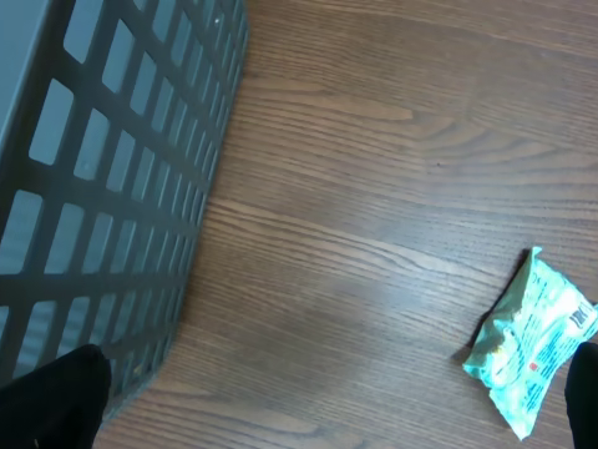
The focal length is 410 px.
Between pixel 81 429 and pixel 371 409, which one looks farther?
pixel 371 409

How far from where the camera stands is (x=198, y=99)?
0.265 m

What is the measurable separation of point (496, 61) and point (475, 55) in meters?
0.020

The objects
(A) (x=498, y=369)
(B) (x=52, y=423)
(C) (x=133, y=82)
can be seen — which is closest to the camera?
(B) (x=52, y=423)

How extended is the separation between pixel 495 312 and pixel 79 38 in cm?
32.4

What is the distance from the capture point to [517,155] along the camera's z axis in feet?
1.133

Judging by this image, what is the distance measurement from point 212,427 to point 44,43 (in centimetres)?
31.8

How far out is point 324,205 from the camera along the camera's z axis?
14.11 inches

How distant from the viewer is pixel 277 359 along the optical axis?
345 mm

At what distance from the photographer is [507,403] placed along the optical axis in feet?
0.949

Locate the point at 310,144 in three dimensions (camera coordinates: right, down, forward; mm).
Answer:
(11, -73, 367)

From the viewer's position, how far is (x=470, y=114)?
0.355 metres

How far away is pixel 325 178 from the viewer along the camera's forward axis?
0.361 meters

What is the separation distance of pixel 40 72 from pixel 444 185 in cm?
30.6

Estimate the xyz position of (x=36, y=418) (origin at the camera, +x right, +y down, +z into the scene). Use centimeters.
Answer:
(-4.5, 3.4, 7.2)

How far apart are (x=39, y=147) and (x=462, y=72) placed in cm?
34.6

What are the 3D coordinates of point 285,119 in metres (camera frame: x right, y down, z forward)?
(-0.011, -0.096, 0.373)

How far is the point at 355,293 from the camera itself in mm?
345

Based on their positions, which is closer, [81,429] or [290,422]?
[81,429]

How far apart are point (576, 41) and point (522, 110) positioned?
0.085m

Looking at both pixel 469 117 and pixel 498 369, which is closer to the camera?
pixel 498 369

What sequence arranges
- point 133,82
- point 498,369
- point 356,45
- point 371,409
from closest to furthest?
point 133,82 → point 498,369 → point 371,409 → point 356,45

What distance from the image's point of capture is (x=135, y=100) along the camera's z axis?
181mm
